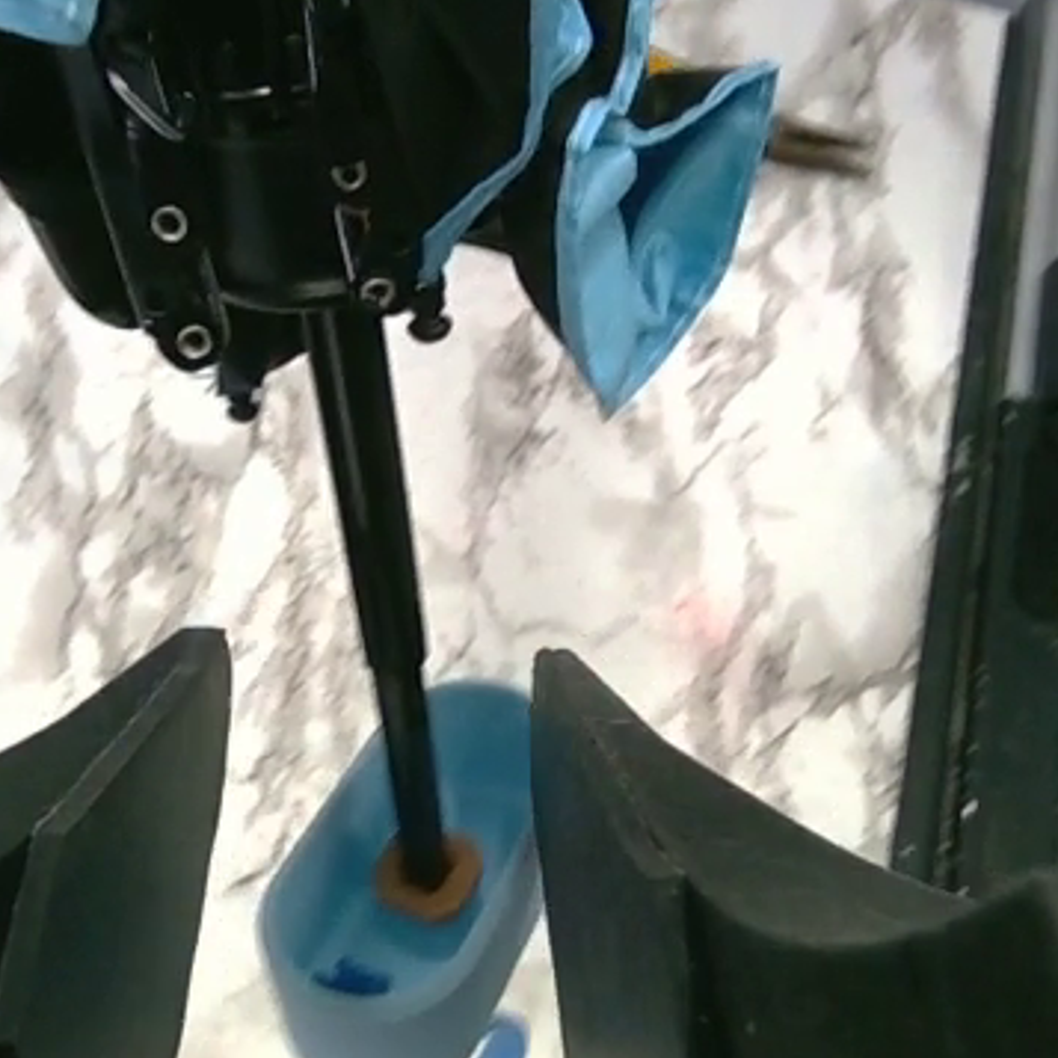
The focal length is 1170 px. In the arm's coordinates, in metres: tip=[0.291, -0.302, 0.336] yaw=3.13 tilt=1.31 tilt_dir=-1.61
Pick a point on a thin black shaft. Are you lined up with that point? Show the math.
Thin black shaft: pixel (368, 520)
Where the gripper would land if lowered vertically: (370, 679)
Offset right in the picture ≈ -0.002 m
Offset up in the picture ≈ 0.005 m
Picture right, in the arm's axes = (cos(yaw), sin(yaw)) = (cos(3.13), sin(3.13)) = (-1.000, 0.012)
Picture up, in the arm's axes = (-sin(yaw), cos(yaw)) = (-0.012, -1.000)
Move = offset right × picture right + offset up × picture up = -0.002 × (-1.000, 0.012) + 0.005 × (-0.012, -1.000) = (0.002, -0.005) m
New position = tip + move = (0.291, -0.302) + (0.002, -0.005) = (0.293, -0.307) m
Distance to move = √(0.002² + (-0.005)²) = 0.005 m
Lined up (within 0.02 m)? 0.005 < 0.02, so yes
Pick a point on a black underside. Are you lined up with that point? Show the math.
Black underside: pixel (265, 75)
Where the gripper would land if lowered vertically: (370, 679)
Offset right in the picture ≈ -0.012 m
Offset up in the picture ≈ 0.016 m
Picture right, in the arm's axes = (cos(yaw), sin(yaw)) = (cos(3.13), sin(3.13)) = (-1.000, 0.012)
Picture up, in the arm's axes = (-sin(yaw), cos(yaw)) = (-0.012, -1.000)
Move = offset right × picture right + offset up × picture up = -0.012 × (-1.000, 0.012) + 0.016 × (-0.012, -1.000) = (0.012, -0.016) m
New position = tip + move = (0.291, -0.302) + (0.012, -0.016) = (0.303, -0.318) m
Distance to move = √(0.012² + (-0.016)²) = 0.02000 m
Lined up (within 0.02 m)? 0.02000 ≥ 0.02, so no
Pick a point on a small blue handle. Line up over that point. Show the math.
Small blue handle: pixel (357, 976)
Where the gripper would land if lowered vertically: (370, 679)
Offset right in the picture ≈ -0.001 m
Offset up in the picture ≈ -0.035 m
Picture right, in the arm's axes = (cos(yaw), sin(yaw)) = (cos(3.13), sin(3.13)) = (-1.000, 0.012)
Picture up, in the arm's axes = (-sin(yaw), cos(yaw)) = (-0.012, -1.000)
Move = offset right × picture right + offset up × picture up = -0.001 × (-1.000, 0.012) + (-0.035) × (-0.012, -1.000) = (0.001, 0.035) m
New position = tip + move = (0.291, -0.302) + (0.001, 0.035) = (0.292, -0.267) m
Distance to move = √(0.001² + 0.035²) = 0.035 m
Already lined up (within 0.02 m)? 0.035 ≥ 0.02, so no
